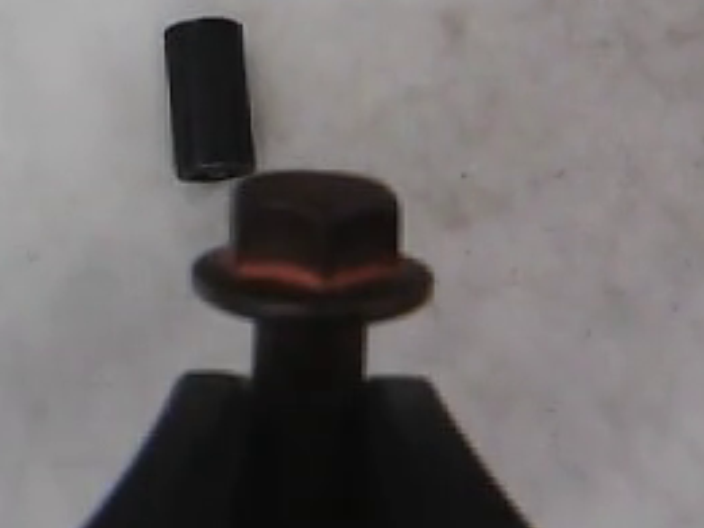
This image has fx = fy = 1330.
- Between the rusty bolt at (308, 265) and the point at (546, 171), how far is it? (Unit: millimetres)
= 215
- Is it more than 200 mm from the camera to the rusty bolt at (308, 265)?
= no
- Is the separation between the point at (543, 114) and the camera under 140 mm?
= no
